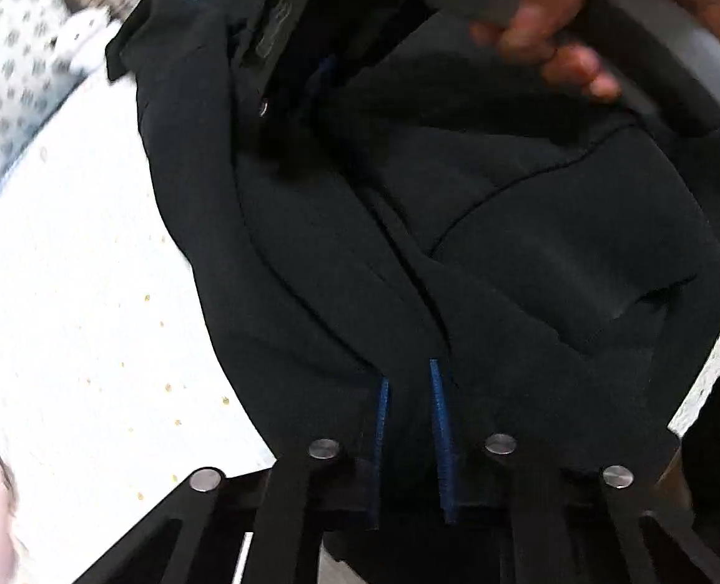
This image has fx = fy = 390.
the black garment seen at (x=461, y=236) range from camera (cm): 14.4
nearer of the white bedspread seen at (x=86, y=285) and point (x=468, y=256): point (x=468, y=256)
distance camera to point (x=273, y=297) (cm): 15.8
